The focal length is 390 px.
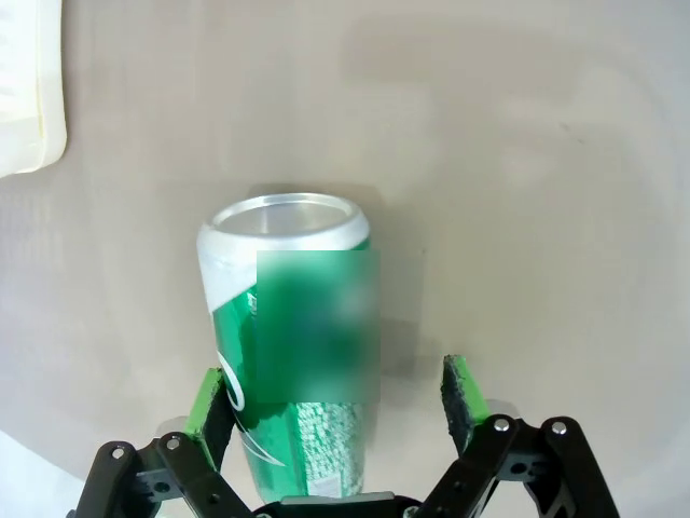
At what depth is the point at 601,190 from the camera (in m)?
0.113

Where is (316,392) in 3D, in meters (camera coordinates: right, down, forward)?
(-0.008, 0.036, 0.105)

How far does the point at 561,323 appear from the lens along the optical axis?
0.446 ft

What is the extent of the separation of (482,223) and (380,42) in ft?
0.227

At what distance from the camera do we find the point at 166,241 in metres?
0.154

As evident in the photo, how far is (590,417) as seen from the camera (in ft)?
0.503

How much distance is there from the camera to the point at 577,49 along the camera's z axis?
0.095 metres

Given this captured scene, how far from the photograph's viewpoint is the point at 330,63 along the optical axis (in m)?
0.114

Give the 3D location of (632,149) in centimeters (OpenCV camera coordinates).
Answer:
(9.9, -4.0, 10.4)

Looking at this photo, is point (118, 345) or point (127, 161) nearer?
point (127, 161)

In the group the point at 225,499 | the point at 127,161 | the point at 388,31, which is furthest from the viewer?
the point at 127,161

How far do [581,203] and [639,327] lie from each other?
6.6 cm

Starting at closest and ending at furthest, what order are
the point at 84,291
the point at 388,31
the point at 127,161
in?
the point at 388,31 → the point at 127,161 → the point at 84,291

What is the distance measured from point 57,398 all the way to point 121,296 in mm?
163

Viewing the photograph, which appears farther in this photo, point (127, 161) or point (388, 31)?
point (127, 161)

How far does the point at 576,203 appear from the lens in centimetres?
11.7

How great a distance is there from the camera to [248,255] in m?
0.094

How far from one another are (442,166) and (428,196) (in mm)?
11

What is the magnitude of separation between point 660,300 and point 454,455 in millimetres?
124

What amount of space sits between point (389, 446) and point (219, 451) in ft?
0.321

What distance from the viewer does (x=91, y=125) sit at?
13.7cm

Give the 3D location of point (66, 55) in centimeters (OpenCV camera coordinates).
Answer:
(-12.5, -9.4, 12.3)

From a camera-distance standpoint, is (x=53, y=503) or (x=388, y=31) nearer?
(x=388, y=31)
